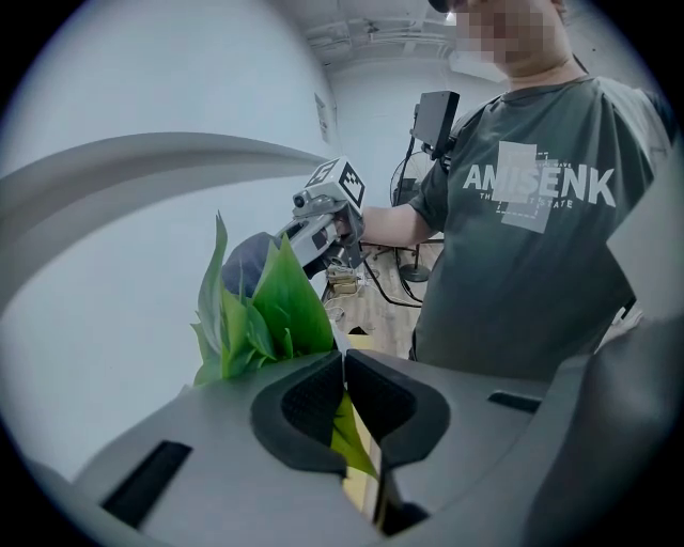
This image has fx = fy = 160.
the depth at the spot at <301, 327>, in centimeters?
Approximately 10.3 cm.
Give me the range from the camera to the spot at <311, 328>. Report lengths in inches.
Approximately 4.1 in.
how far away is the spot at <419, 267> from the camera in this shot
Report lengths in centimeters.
Approximately 205.6 cm.
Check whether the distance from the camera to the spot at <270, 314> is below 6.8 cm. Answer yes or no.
No.
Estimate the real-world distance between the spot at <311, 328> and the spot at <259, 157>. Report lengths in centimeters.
Approximately 106.9 cm.
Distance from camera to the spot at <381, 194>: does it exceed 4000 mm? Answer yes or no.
No.
